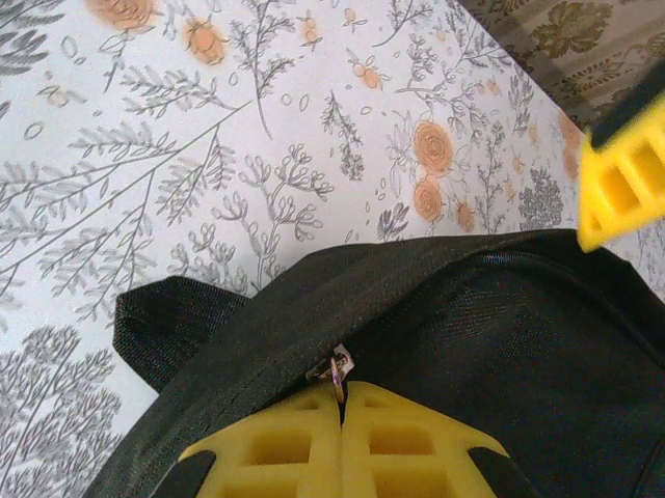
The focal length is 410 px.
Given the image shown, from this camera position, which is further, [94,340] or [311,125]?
[311,125]

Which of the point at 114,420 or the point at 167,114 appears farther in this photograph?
the point at 167,114

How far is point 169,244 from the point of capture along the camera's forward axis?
177mm

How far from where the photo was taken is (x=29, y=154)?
0.153 meters

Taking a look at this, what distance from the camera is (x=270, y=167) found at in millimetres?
211

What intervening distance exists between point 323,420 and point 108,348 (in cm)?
12.3

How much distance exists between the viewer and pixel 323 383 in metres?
0.089

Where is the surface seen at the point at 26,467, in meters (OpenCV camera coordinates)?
(-0.108, 0.076, 0.140)

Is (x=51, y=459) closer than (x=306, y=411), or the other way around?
(x=306, y=411)

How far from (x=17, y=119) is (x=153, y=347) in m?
0.101

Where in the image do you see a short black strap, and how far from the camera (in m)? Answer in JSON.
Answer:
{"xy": [171, 316], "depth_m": 0.165}

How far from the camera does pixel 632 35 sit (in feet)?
1.310

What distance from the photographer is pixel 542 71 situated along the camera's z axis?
45.9cm

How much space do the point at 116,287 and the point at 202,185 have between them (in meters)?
0.059

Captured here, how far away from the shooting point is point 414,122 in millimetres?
279

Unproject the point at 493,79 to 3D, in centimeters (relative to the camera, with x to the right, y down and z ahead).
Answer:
(13.5, -14.5, 34.5)

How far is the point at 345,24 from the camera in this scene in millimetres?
256
